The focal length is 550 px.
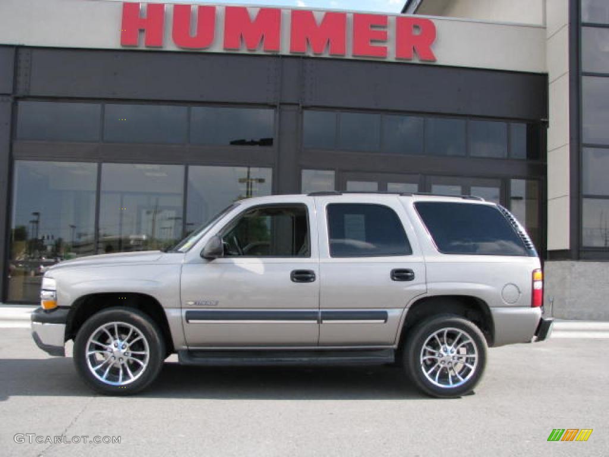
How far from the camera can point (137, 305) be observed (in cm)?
546

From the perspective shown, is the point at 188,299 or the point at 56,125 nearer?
the point at 188,299

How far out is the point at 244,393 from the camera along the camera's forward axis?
5535mm

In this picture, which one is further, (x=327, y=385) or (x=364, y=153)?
(x=364, y=153)

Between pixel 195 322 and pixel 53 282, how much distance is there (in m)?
1.42

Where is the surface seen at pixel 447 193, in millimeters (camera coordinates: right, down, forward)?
(3418, -846, 13062)

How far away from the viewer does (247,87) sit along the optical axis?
41.1 ft

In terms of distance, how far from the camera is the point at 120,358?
5191mm

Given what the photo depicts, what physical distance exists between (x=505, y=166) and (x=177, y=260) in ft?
33.0

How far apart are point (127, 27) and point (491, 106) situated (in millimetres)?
8688

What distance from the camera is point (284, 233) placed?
17.9 feet

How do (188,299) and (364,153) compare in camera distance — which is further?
(364,153)

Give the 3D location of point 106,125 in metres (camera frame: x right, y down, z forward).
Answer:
(-4.54, -2.36, 12.52)

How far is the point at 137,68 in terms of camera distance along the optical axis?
1250 cm

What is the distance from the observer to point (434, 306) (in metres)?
5.55

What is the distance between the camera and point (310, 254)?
537cm

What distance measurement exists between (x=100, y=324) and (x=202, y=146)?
785 centimetres

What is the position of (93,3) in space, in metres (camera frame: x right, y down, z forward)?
(-4.80, -5.13, 12.45)

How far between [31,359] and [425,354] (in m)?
5.00

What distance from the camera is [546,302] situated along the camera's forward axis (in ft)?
40.5

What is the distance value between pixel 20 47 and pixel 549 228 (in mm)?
12874
